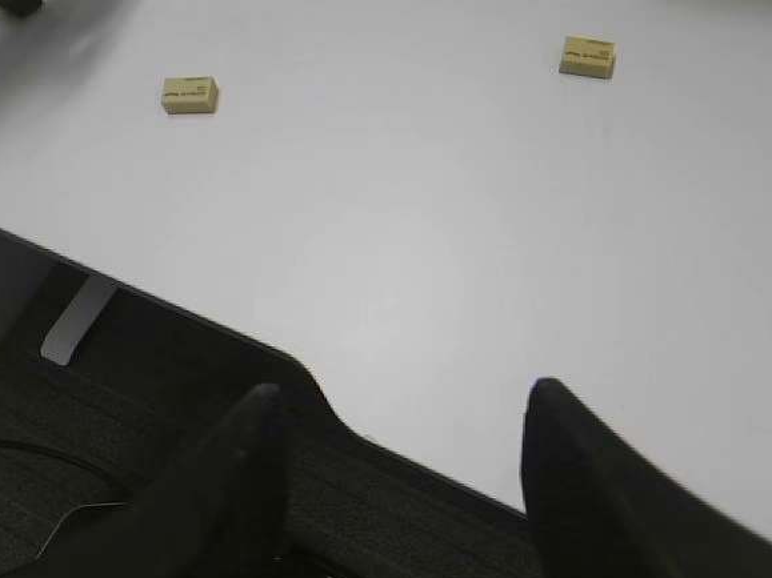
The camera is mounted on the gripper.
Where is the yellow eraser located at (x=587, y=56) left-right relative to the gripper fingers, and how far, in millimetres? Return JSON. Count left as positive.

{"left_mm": -121}

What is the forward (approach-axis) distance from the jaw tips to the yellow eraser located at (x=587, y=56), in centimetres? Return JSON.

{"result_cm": 34.0}

